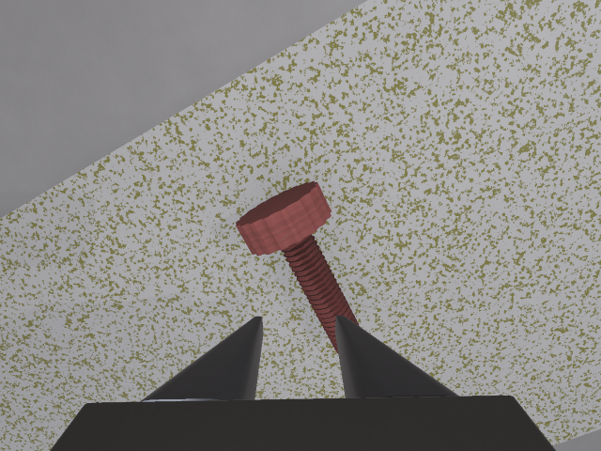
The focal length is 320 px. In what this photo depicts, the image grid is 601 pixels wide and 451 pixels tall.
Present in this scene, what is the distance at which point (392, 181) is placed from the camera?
0.620ft

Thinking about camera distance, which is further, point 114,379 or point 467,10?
point 114,379

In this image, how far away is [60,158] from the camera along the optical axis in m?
0.187

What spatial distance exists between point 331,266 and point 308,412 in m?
0.144

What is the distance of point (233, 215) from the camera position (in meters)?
0.195

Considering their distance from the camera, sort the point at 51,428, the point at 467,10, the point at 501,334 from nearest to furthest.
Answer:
the point at 467,10 < the point at 501,334 < the point at 51,428

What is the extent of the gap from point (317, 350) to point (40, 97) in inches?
8.88

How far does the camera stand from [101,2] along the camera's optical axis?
6.45 inches

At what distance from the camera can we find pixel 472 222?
0.644 feet

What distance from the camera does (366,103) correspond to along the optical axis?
0.579 ft

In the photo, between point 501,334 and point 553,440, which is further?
point 553,440

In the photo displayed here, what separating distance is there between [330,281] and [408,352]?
0.313 ft

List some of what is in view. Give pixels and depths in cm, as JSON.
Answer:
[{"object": "bolt", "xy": [304, 256], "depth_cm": 16.8}]

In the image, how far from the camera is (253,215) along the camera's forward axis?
0.165 meters

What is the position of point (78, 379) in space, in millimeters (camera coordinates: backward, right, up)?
(-231, -159, -110)

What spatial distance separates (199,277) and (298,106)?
121 mm

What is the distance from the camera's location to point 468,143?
0.599ft

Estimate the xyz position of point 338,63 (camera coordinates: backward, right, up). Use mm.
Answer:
(-170, 20, 86)
